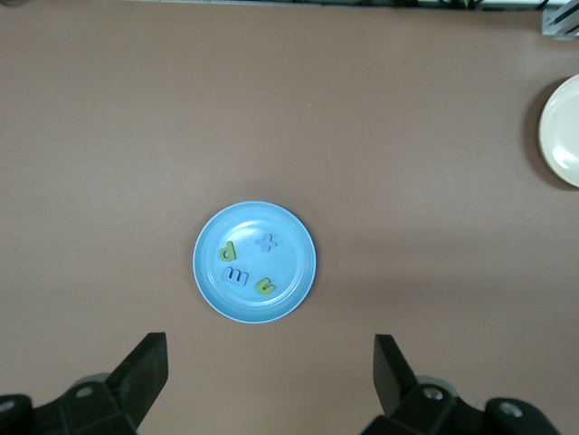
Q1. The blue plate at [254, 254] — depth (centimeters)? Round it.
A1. 59 cm

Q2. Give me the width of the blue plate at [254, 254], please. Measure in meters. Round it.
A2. 0.20 m

